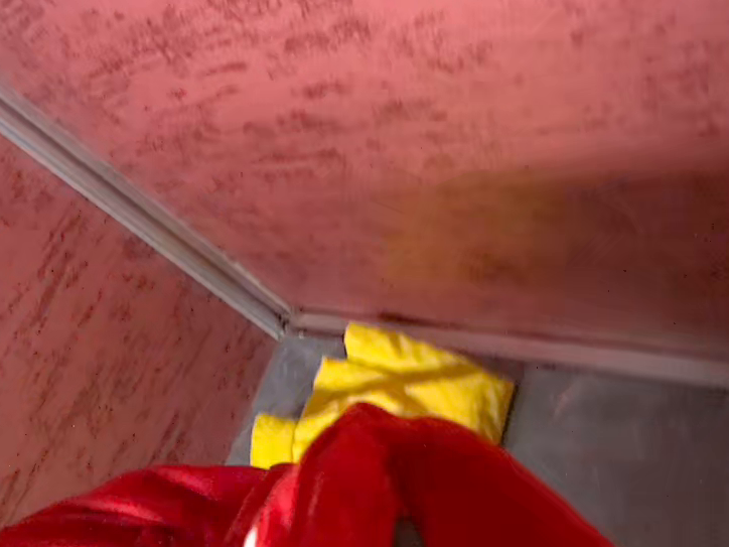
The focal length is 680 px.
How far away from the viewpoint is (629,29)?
0.305 meters

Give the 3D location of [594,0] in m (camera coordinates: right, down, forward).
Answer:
(0.106, -0.118, 0.299)

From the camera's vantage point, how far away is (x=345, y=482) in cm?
9.8

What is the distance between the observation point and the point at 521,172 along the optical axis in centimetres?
44.7

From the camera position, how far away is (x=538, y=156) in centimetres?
42.4

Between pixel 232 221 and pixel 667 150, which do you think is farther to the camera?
pixel 232 221

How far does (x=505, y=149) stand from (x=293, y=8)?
0.514 ft

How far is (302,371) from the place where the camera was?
87.4cm

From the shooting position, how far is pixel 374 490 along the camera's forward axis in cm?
9.8

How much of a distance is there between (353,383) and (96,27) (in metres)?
0.430

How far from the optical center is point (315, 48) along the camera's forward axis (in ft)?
1.362

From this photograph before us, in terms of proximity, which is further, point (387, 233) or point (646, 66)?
point (387, 233)

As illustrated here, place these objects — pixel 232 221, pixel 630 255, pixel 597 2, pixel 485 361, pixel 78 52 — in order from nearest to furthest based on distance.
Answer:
1. pixel 597 2
2. pixel 630 255
3. pixel 78 52
4. pixel 485 361
5. pixel 232 221

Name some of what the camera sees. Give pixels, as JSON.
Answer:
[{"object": "yellow shorts", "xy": [394, 387]}]

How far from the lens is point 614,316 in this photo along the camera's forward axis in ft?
1.907

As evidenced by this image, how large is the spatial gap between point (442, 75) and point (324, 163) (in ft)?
0.598

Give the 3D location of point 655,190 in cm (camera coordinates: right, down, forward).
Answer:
(17.6, -4.9, 40.7)

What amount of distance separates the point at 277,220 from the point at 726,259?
42.0 cm
